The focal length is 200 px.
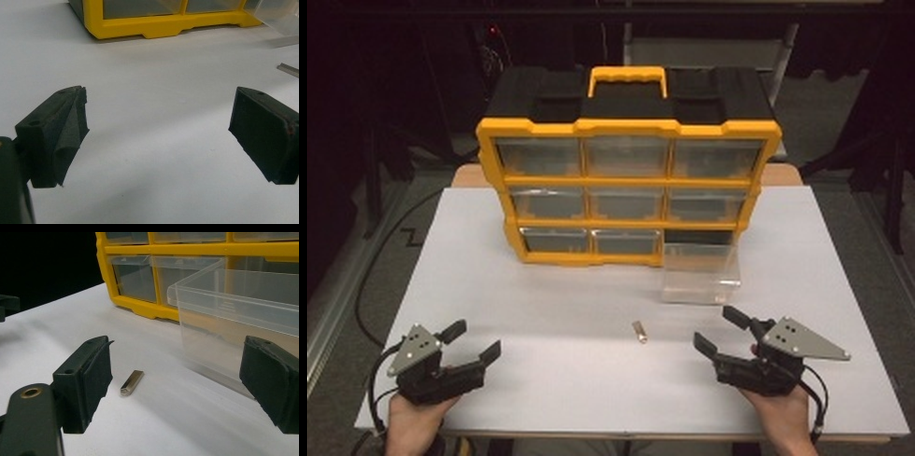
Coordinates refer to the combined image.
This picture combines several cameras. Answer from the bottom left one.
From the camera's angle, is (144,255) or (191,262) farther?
(144,255)

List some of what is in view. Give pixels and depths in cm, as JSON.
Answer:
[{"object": "pin", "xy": [131, 382], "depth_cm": 22.5}]

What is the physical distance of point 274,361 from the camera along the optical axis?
7.7cm

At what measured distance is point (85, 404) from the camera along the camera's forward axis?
75mm

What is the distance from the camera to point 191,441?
0.531 ft

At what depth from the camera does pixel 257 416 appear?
6.76 inches

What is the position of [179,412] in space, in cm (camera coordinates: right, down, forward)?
(2.8, 6.4, 18.8)

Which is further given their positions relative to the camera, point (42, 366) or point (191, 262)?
point (42, 366)

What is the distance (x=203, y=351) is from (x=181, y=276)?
0.448ft

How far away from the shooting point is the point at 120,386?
0.749 feet

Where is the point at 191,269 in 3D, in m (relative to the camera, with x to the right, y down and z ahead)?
(0.055, -0.097, 0.263)

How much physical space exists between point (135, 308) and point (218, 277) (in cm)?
19.6

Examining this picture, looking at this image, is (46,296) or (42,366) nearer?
(42,366)

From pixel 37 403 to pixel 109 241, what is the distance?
1.196 feet

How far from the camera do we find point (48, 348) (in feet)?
1.063

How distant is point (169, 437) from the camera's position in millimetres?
168

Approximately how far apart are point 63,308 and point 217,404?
0.406 m

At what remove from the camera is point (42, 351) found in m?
0.319
